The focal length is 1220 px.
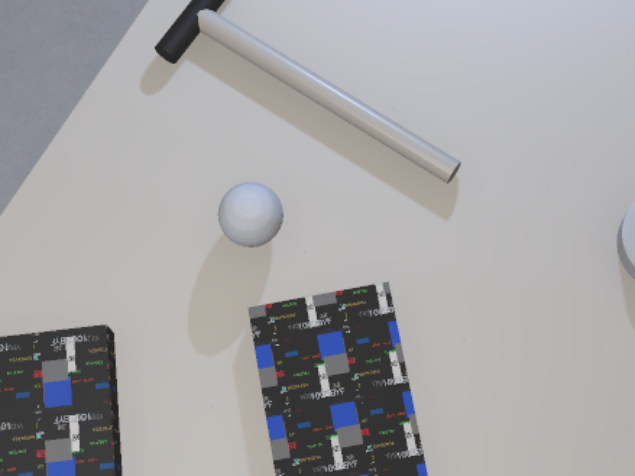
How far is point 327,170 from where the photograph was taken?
1.222 meters

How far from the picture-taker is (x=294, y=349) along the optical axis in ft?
3.740

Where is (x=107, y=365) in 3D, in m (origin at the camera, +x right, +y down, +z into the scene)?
(-0.195, 0.119, 1.137)

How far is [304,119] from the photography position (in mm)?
1241

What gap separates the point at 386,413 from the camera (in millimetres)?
1117

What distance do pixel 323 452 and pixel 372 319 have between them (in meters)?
0.133

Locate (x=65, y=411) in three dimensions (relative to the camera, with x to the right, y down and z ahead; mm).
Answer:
(-232, 160, 1125)

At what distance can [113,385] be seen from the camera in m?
1.148

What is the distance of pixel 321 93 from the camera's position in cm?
122.2

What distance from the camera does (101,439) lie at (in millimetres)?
1116

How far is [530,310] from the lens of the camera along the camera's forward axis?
1.168 m

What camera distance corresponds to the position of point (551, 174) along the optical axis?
120.9 centimetres

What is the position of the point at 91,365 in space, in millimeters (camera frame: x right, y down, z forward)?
(-210, 119, 1138)
